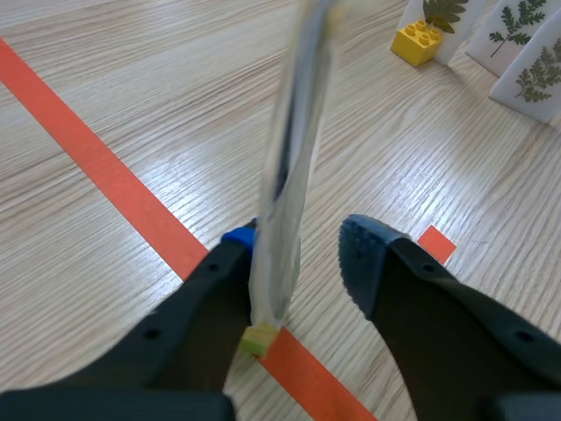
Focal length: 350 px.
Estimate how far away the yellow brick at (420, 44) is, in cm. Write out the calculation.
Physical span ~ 4.0 cm
Endpoints: (398, 31), (434, 53)
Apparent span = sqrt((434 - 398)**2 + (53 - 31)**2) = 42 px
Distance = focal length * physical span / apparent span = 350 * 4.0 / 42 = 33.3 cm
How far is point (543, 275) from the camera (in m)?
0.215
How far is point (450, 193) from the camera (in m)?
0.240
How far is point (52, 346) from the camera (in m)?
0.145
